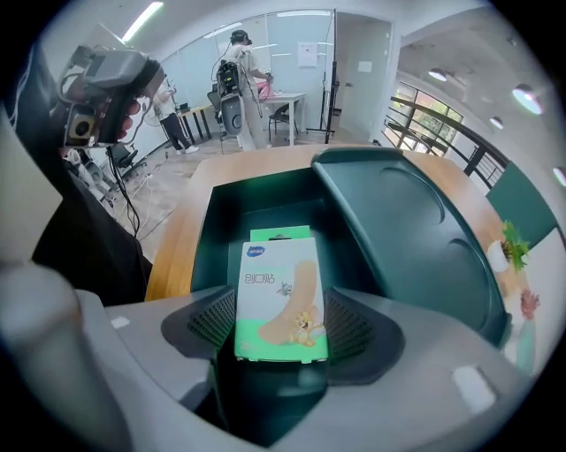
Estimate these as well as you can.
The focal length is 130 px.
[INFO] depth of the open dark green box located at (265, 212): 7.0 inches
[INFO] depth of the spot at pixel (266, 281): 3.7 inches
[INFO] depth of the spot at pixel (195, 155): 79.9 inches
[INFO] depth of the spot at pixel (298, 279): 3.7 inches
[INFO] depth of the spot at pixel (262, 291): 3.6 inches
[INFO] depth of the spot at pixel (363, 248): 3.1 inches
